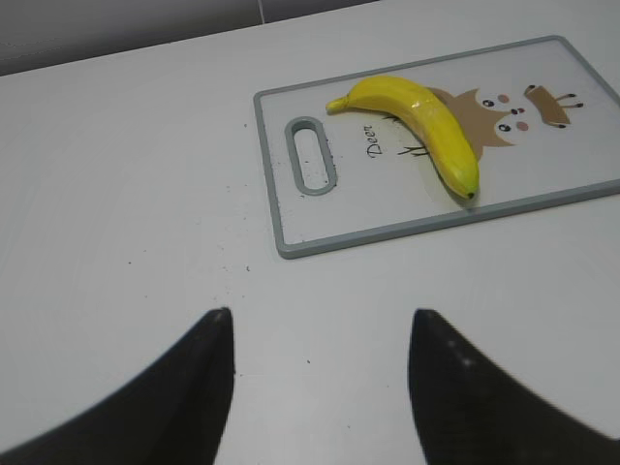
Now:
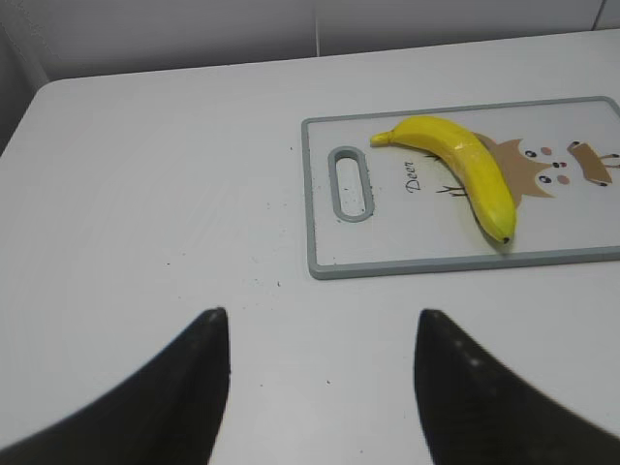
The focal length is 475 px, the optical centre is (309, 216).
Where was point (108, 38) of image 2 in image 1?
[37, 28]
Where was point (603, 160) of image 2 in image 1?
[559, 101]
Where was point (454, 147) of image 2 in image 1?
[411, 106]
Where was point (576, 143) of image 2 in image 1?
[532, 87]
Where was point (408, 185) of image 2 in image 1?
[369, 150]
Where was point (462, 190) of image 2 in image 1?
[423, 149]
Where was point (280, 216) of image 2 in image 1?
[242, 198]
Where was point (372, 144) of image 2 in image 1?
[328, 112]
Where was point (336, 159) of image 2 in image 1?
[293, 131]
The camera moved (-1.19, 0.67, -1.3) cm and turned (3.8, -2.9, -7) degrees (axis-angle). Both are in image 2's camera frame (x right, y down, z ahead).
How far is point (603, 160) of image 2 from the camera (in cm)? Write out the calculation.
Match in image 1: (559, 101)
Lens distortion: small
Without the rotation = (559, 101) rotated by (-3.8, 2.9, 7) degrees = (598, 164)
Disparity in x = 598 - 603 = -5 px, too small to triangulate
Depth by eye ≈ 48.0 cm
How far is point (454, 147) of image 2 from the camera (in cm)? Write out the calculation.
Match in image 1: (411, 106)
Lens distortion: small
Without the rotation = (411, 106) rotated by (-3.8, 2.9, 7) degrees = (446, 152)
Disparity in x = 446 - 454 = -8 px, too small to triangulate
Depth by eye ≈ 46.5 cm
